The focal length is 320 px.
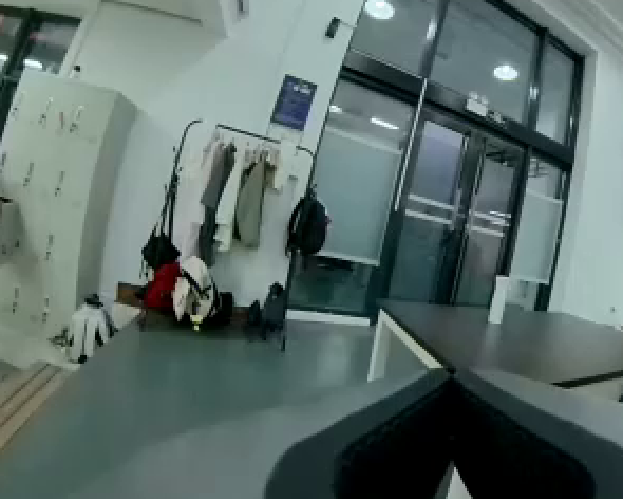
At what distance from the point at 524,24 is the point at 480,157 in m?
2.28

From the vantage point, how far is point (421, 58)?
10.023ft

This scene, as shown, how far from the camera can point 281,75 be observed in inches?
105.72

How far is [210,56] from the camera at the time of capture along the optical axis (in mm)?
2590

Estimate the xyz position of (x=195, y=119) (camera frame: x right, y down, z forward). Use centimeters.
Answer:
(-100.2, -101.8, 265.7)

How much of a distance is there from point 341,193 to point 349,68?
49.45 inches

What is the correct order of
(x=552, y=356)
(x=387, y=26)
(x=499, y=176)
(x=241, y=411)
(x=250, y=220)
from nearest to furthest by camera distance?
(x=552, y=356)
(x=241, y=411)
(x=250, y=220)
(x=387, y=26)
(x=499, y=176)

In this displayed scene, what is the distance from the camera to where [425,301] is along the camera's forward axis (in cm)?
350.5

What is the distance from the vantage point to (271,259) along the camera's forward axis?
2.86 meters

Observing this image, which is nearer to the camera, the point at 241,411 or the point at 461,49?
the point at 241,411

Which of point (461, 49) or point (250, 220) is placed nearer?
point (250, 220)

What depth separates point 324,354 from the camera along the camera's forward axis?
251.2 cm

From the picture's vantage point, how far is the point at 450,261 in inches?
134.70

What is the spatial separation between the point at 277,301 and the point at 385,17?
120.60 inches

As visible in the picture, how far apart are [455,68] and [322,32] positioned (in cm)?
164.6

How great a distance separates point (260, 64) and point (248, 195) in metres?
1.23

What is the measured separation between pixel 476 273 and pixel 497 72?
2652 mm

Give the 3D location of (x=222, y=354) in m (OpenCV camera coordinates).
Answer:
(-0.614, 0.690, 2.262)

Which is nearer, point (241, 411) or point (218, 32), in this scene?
point (241, 411)

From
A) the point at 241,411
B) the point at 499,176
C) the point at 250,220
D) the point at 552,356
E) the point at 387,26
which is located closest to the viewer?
the point at 552,356

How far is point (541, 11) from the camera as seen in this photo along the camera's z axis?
9.225ft

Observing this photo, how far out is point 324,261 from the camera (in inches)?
129.81

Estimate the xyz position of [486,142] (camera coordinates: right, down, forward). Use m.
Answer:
(2.003, -1.289, 3.249)
